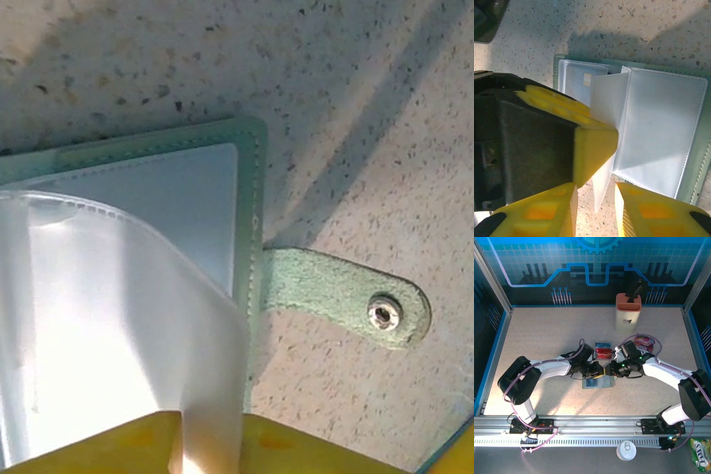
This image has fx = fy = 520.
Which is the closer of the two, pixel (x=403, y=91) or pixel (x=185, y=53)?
That's pixel (x=185, y=53).
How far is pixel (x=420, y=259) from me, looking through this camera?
I'd say 9.7 inches.
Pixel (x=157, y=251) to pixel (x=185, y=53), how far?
1.8 inches or so.
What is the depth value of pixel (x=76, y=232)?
4.0 inches or so.
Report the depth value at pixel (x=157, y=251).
4.2 inches, roughly.
